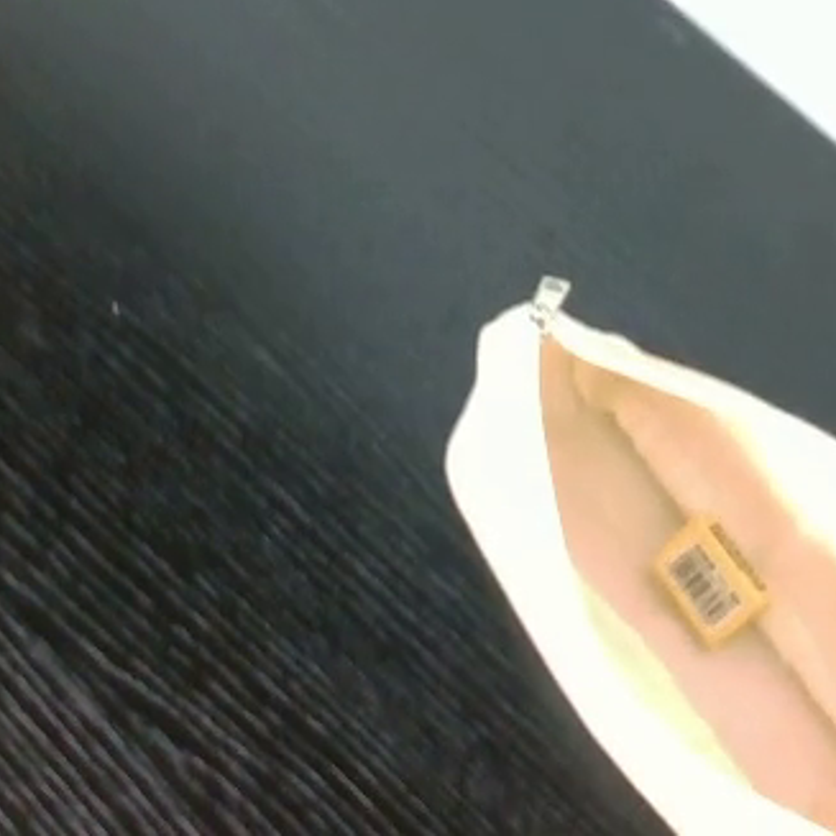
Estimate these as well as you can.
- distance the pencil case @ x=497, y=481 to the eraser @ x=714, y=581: 7 centimetres
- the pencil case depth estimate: 48 centimetres
